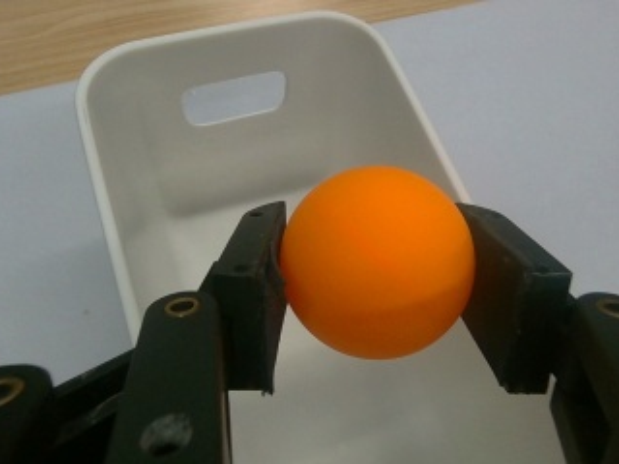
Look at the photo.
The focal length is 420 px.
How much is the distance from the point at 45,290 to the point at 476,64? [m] About 0.286 metres.
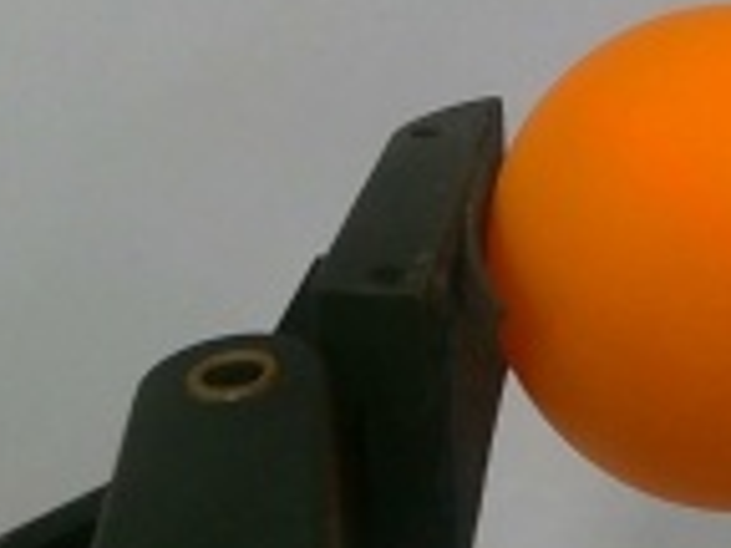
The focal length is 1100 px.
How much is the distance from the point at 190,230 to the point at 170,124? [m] About 0.026 metres.
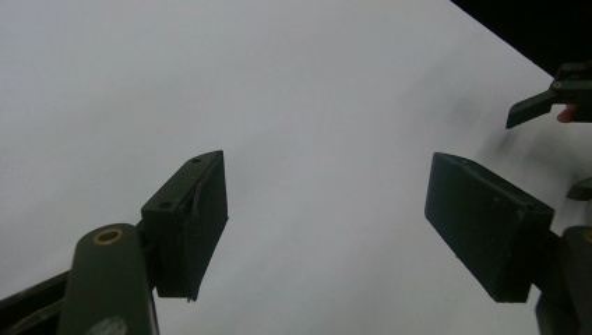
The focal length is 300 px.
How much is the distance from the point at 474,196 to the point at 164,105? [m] About 0.214 metres.
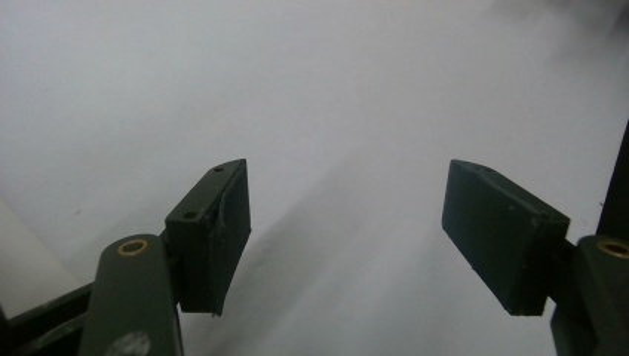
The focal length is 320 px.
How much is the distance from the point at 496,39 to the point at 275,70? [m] About 0.170 metres.
